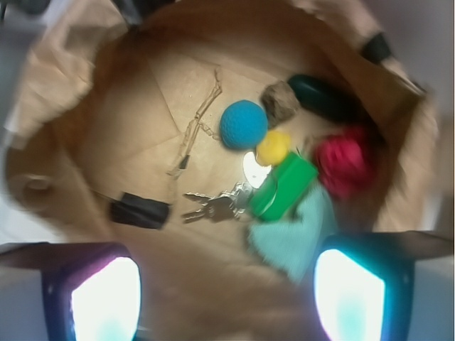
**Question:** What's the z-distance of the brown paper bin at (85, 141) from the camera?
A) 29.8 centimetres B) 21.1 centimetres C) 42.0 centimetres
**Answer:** B) 21.1 centimetres

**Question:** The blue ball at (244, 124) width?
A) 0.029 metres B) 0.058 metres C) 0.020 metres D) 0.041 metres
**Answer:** D) 0.041 metres

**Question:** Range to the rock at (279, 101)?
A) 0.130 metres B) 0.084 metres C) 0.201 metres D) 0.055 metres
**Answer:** C) 0.201 metres

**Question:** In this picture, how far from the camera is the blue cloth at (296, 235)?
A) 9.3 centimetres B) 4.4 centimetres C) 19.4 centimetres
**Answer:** C) 19.4 centimetres

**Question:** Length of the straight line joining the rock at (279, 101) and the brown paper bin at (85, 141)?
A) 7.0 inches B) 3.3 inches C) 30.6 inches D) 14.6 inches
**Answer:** A) 7.0 inches

